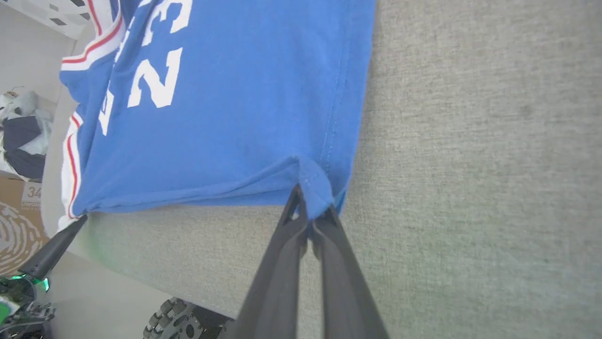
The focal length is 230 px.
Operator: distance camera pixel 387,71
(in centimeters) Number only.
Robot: 12.1
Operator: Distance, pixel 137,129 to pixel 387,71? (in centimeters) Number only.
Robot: 22.9
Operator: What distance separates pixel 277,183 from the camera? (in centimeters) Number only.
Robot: 14.0
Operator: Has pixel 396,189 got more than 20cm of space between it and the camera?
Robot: No.
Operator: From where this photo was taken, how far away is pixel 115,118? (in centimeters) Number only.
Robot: 24.6
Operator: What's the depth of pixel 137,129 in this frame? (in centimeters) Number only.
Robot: 22.2
